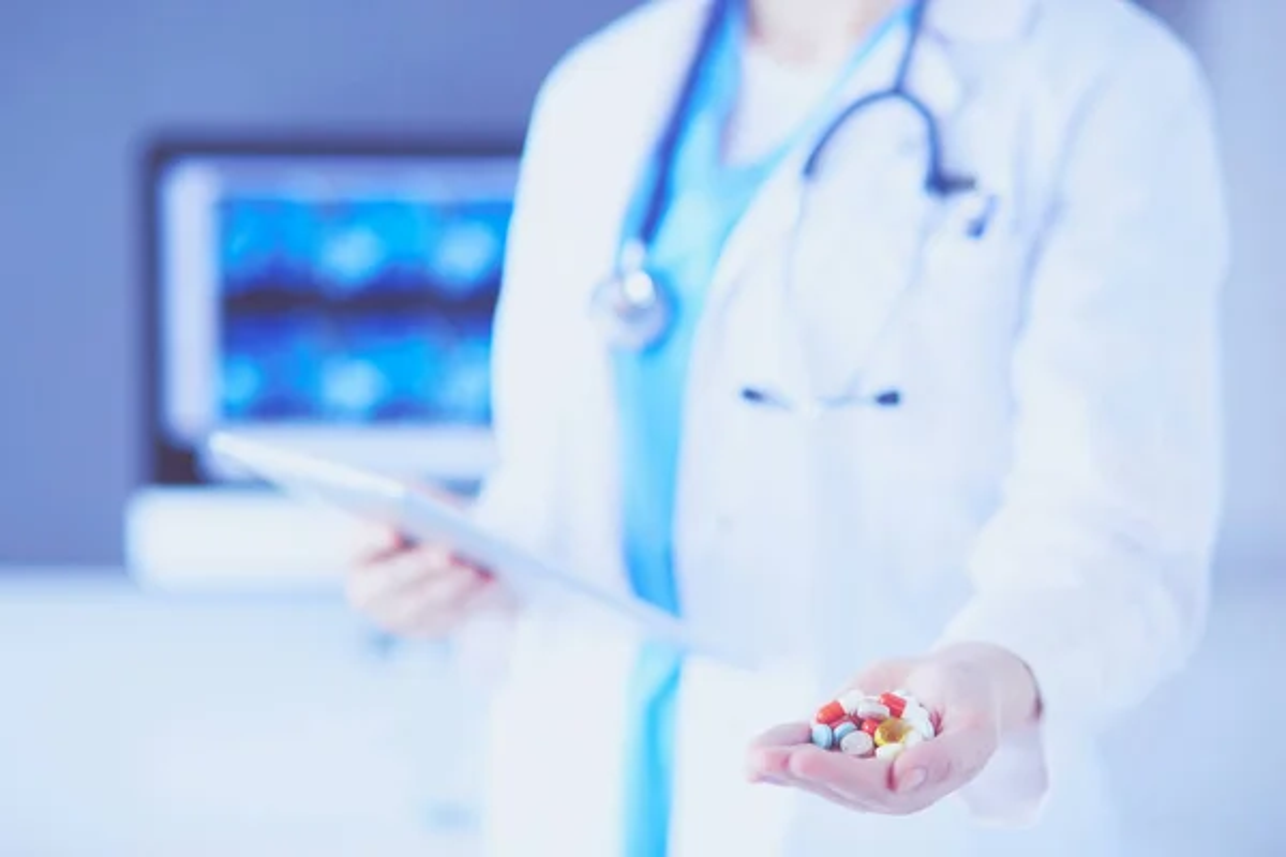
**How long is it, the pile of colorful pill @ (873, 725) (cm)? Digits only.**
5.6

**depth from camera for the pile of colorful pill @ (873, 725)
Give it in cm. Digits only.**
105.0

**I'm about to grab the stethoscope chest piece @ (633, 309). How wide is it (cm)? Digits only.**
4.4

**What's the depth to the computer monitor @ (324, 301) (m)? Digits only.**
1.864

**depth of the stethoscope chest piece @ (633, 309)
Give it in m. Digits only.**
1.301

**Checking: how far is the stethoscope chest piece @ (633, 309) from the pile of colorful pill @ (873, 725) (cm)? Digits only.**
34.7

